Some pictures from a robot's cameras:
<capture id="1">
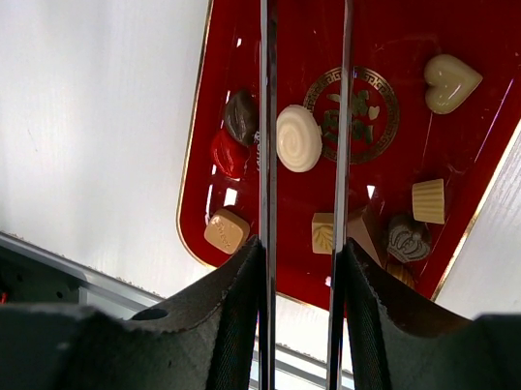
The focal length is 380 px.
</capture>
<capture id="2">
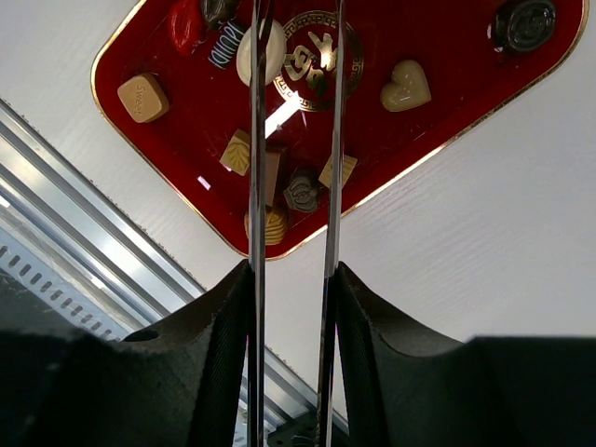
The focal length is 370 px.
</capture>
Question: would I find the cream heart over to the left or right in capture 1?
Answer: right

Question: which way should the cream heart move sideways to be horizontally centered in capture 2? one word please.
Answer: left

